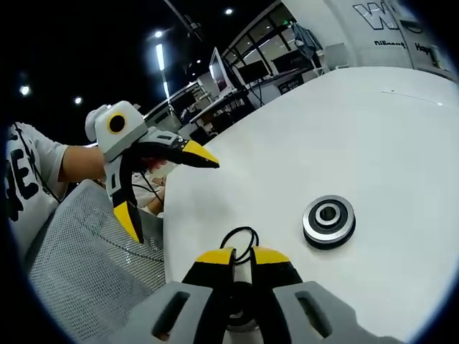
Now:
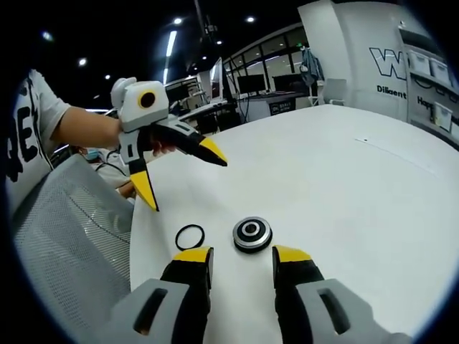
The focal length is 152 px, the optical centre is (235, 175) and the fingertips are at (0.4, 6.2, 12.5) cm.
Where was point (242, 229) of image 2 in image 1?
[316, 215]
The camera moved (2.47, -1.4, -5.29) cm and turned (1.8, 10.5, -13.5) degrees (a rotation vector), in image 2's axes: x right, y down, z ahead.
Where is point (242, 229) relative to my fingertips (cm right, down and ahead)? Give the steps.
Match in image 1: (316, 215)
Lens distortion: too large to triangulate
Depth by eye: about 15.8 cm
Right of the camera: about 0.7 cm
Down from the camera: about 5.8 cm
Offset = (right, down, depth) - fingertips = (0.7, 5.8, 15.8) - (0.4, 6.2, 12.5) = (0.3, -0.4, 3.3) cm
Would the fingertips close on that exact spot? no
